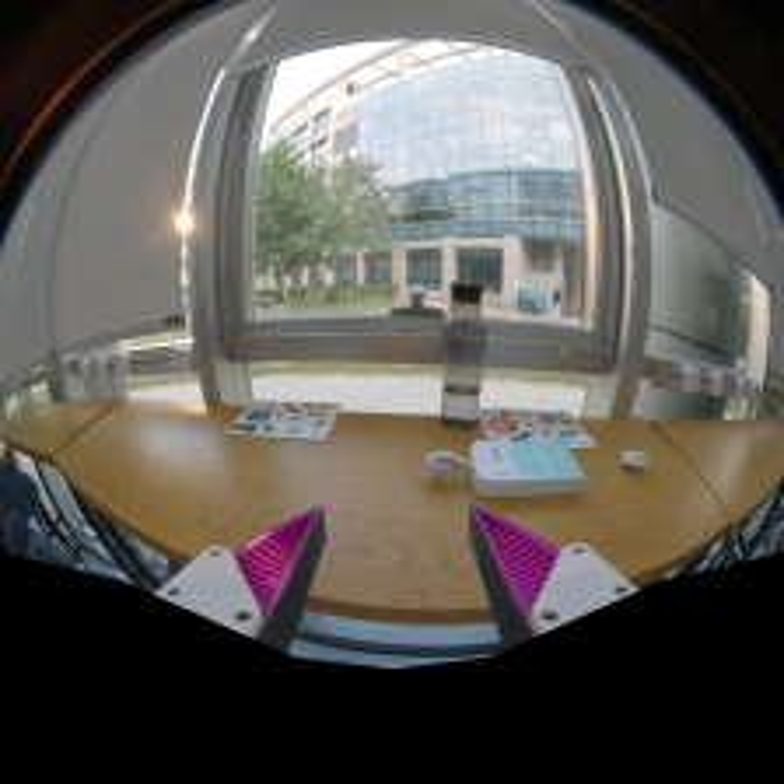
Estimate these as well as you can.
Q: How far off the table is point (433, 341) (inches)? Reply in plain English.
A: Its height is 5.2 inches.
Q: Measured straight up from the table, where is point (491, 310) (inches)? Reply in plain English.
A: It's 7.6 inches up.
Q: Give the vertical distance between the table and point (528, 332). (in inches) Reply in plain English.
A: It's 6.3 inches up.
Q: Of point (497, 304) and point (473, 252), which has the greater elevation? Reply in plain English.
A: It's point (473, 252).
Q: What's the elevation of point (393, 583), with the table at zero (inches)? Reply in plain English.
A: It's 0.0 inches up.
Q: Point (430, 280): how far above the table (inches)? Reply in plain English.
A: Its height is 10.0 inches.
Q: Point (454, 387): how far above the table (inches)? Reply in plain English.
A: It's 3.2 inches up.
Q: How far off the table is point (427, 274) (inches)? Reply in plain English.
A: Its height is 10.6 inches.
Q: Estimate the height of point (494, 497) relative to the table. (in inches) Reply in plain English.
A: Its height is 0.0 inches.
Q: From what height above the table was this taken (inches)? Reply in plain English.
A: It's 10.4 inches up.
